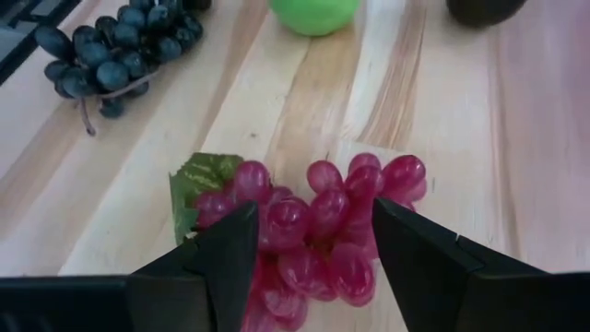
Prompt: An arm moving in from the image's right side grabs the first object it reaches horizontally. Which is it, the green leaf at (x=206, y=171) or the green apple?
Response: The green apple

Prompt: For a person facing the camera, which one is on their left, the green leaf or the green apple?
Response: The green apple

Prompt: Suppose the lens is sharp at the distance of the green leaf. Is the green apple blurry from being in front of the focus or behind the focus?
Response: Behind the focus

